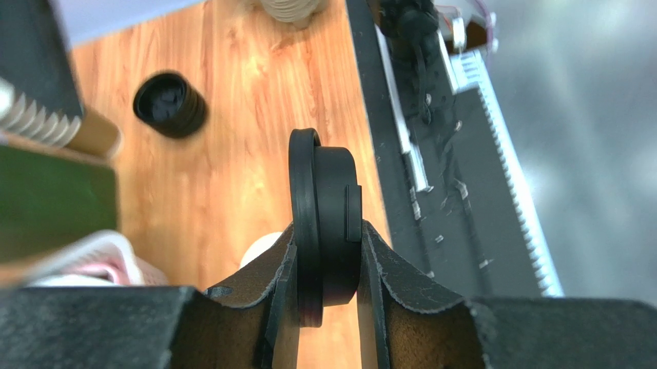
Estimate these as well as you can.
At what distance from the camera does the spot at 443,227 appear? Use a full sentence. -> From the lens, the spot at 443,227 is about 402 millimeters away.
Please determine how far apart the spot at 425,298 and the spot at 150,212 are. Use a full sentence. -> The spot at 150,212 lies at a distance from the spot at 425,298 of about 541 millimeters.
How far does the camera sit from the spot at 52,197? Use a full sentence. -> As far as I can tell, the spot at 52,197 is 427 millimeters from the camera.
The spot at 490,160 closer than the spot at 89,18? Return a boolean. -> true
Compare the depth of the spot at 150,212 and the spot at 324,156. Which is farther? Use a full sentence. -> Seen from the camera, of the spot at 150,212 and the spot at 324,156 the further one is the spot at 150,212.
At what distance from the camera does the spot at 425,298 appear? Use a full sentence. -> The camera is separated from the spot at 425,298 by 69 millimeters.
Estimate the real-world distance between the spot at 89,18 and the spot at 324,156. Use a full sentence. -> Measured point to point, the spot at 89,18 and the spot at 324,156 are 841 millimeters apart.
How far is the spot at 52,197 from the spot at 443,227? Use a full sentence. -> Going straight from the spot at 52,197 to the spot at 443,227 covers 499 millimeters.
